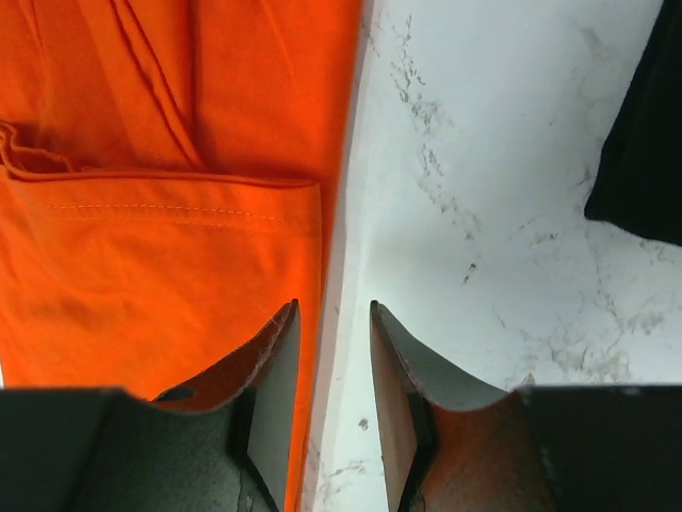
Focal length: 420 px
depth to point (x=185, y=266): 7.1 in
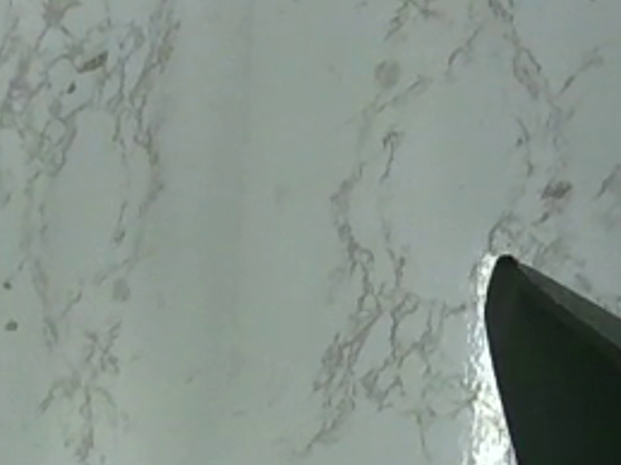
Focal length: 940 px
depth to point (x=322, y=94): 17.9 in
